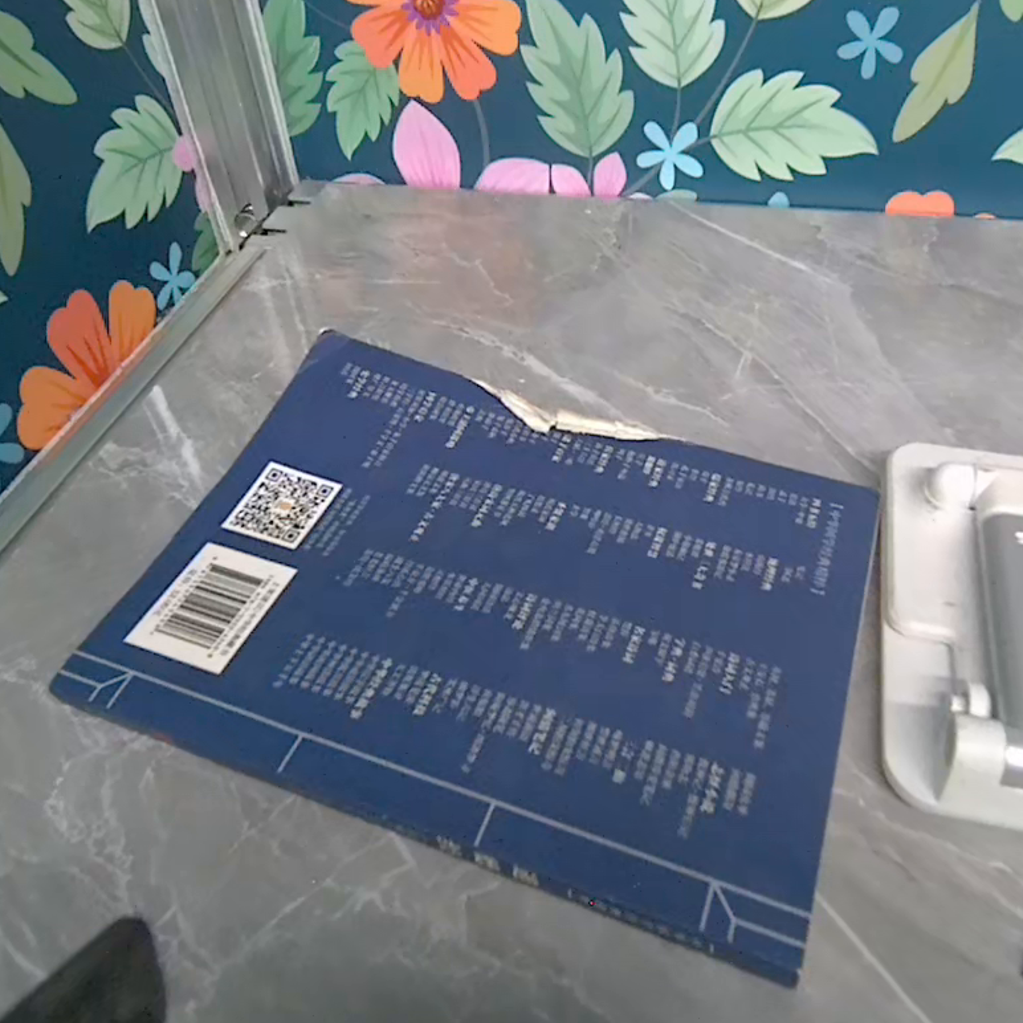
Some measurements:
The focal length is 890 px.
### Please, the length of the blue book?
18.5 centimetres

